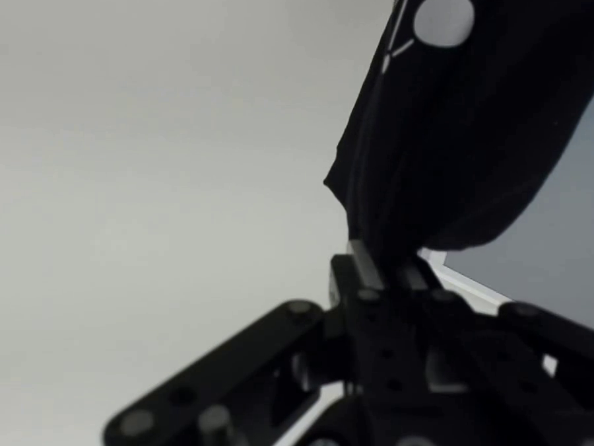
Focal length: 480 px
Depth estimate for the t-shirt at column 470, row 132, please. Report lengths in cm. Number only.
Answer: 21.1
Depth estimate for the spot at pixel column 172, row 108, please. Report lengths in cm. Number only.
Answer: 61.4
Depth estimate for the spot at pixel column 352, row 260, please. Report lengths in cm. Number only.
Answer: 15.9
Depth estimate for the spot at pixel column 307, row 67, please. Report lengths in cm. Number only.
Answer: 64.5
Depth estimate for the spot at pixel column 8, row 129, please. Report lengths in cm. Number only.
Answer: 56.3
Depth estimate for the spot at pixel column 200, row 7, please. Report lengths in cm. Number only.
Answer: 60.9
